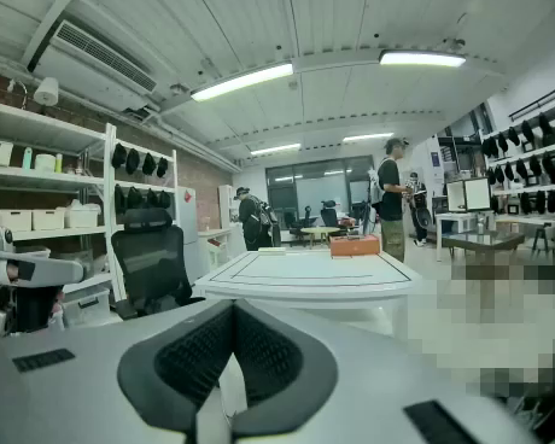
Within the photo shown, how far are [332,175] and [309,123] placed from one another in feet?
6.477

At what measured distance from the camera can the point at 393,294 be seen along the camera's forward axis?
0.517m

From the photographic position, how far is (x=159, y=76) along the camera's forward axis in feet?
5.251

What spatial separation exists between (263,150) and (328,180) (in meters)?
2.199

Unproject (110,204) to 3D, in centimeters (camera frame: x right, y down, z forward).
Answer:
(-147.0, -14.0, 119.2)

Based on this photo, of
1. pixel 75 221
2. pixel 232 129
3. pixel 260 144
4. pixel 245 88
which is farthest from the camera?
pixel 260 144

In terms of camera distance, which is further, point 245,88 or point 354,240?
point 245,88

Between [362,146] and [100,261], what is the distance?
6.422m

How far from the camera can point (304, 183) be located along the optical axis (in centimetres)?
547.0

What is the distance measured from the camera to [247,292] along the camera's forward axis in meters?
0.599

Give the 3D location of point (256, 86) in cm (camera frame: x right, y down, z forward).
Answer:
(-23.7, -203.7, 232.5)

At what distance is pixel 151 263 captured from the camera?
1.035m

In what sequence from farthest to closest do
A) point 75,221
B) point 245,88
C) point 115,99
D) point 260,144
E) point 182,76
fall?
point 260,144
point 245,88
point 182,76
point 115,99
point 75,221

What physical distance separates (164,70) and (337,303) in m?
2.794

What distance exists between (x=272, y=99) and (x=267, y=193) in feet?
10.092

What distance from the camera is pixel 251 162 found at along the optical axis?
548.5 cm

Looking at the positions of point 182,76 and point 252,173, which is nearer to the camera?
point 182,76

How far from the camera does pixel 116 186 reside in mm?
1239

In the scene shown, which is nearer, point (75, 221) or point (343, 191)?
point (75, 221)

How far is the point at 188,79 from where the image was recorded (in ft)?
5.979

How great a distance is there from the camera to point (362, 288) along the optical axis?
543mm

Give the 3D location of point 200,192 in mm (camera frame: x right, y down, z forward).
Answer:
(-1770, -689, 3937)

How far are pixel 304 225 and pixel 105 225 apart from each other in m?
4.825
